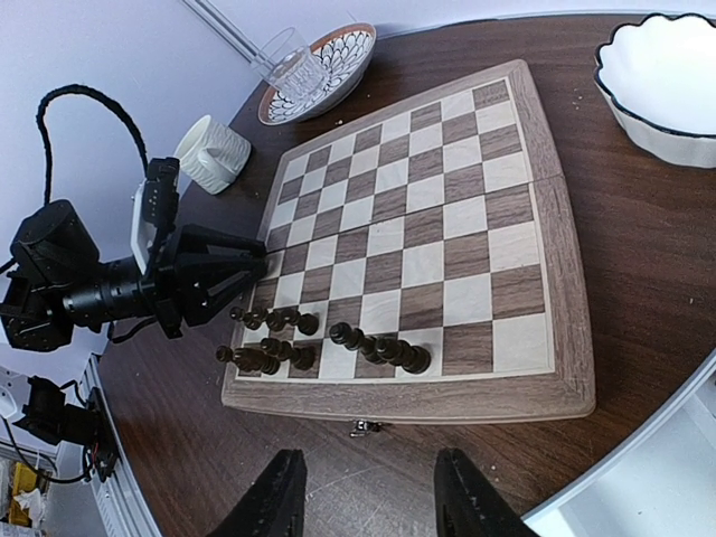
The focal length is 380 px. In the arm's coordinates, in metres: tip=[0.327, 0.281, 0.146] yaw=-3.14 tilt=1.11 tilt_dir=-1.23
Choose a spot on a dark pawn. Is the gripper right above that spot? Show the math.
Dark pawn: at (396, 351)
Going straight down, the gripper lands at: (501, 471)
Error right in the picture: about -0.032 m
Error up in the picture: about 0.065 m
Picture right, in the arm's axes = (cos(yaw), sin(yaw)) = (cos(-3.14), sin(-3.14)) = (-1.000, -0.002)
Picture up, in the arm's axes = (-sin(yaw), cos(yaw)) = (0.002, -1.000)
Move = error right * picture right + error up * picture up = -0.032 * (-1.000, -0.002) + 0.065 * (0.002, -1.000) = (0.032, -0.065) m
Target = tip + move = (0.327, 0.281) + (0.032, -0.065) = (0.359, 0.216) m
Distance to move = sqrt(0.032^2 + (-0.065)^2) = 0.072 m
Lined up (within 0.02 m)? 0.072 >= 0.02, so no
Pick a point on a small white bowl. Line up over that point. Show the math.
Small white bowl: at (655, 75)
Going straight down, the gripper lands at: (501, 471)
Error right in the picture: about 0.198 m
Error up in the picture: about 0.235 m
Picture right, in the arm's axes = (cos(yaw), sin(yaw)) = (cos(-3.14), sin(-3.14)) = (-1.000, -0.002)
Picture up, in the arm's axes = (-sin(yaw), cos(yaw)) = (0.002, -1.000)
Move = error right * picture right + error up * picture up = 0.198 * (-1.000, -0.002) + 0.235 * (0.002, -1.000) = (-0.198, -0.235) m
Target = tip + move = (0.327, 0.281) + (-0.198, -0.235) = (0.129, 0.046) m
Distance to move = sqrt((-0.198)^2 + (-0.235)^2) = 0.307 m
Lined up before the move (within 0.02 m)? 0.307 >= 0.02, so no
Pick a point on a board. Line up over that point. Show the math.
Board: at (418, 224)
Going straight down, the gripper lands at: (501, 471)
Error right in the picture: about -0.023 m
Error up in the picture: about 0.166 m
Picture right, in the arm's axes = (cos(yaw), sin(yaw)) = (cos(-3.14), sin(-3.14)) = (-1.000, -0.002)
Picture up, in the arm's axes = (-sin(yaw), cos(yaw)) = (0.002, -1.000)
Move = error right * picture right + error up * picture up = -0.023 * (-1.000, -0.002) + 0.166 * (0.002, -1.000) = (0.023, -0.166) m
Target = tip + move = (0.327, 0.281) + (0.023, -0.166) = (0.350, 0.115) m
Distance to move = sqrt(0.023^2 + (-0.166)^2) = 0.168 m
Lined up before the move (within 0.02 m)? 0.168 >= 0.02, so no
